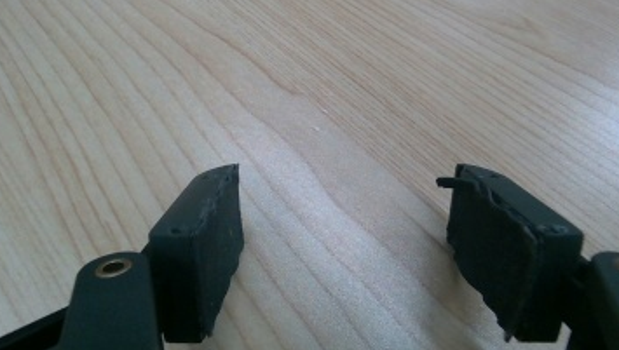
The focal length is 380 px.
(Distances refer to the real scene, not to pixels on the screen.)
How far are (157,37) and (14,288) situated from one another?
100mm

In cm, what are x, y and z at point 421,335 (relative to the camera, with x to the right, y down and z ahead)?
(2.8, 4.0, 9.5)

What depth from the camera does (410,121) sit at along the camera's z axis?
0.421 feet

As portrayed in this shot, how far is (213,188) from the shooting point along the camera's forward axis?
0.255 feet

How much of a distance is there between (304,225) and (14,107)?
0.113 m

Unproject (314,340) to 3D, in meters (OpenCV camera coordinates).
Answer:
(0.001, 0.041, 0.095)

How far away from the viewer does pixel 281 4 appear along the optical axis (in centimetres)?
16.0

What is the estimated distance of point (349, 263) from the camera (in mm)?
104

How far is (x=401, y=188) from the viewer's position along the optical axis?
11.5cm

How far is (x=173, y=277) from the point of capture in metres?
0.064

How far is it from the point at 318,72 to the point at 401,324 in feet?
0.296

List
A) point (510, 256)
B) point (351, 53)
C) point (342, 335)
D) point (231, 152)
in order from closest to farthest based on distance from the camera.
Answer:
point (510, 256) → point (342, 335) → point (231, 152) → point (351, 53)

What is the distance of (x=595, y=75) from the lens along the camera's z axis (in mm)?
137

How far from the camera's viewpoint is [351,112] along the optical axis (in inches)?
5.14

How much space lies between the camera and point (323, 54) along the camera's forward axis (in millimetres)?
145

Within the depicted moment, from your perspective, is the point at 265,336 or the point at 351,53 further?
the point at 351,53

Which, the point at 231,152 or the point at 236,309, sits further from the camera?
the point at 231,152

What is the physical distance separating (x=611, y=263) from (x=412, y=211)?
0.054 meters

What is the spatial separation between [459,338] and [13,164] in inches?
5.64

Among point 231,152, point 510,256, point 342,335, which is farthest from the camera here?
point 231,152

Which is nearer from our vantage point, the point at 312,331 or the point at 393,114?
the point at 312,331

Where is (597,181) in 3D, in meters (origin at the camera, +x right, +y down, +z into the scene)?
(0.089, 0.002, 0.115)

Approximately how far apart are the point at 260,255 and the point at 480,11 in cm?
13.4
